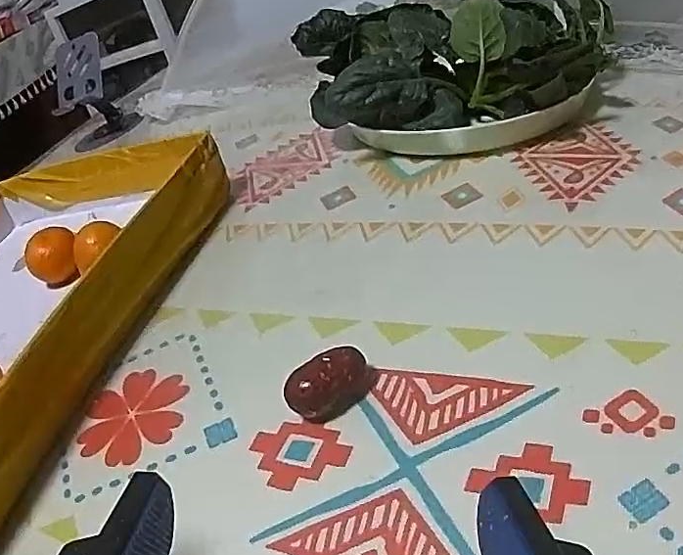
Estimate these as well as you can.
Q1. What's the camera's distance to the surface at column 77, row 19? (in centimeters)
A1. about 148.2 centimeters

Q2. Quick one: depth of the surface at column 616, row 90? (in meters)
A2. about 0.369 meters

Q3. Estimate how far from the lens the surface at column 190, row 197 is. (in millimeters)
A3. about 332 millimeters

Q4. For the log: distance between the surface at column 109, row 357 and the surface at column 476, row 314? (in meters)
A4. about 0.169 meters

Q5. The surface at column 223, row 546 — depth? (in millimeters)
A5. about 177 millimeters

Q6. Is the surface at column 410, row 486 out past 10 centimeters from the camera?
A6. yes

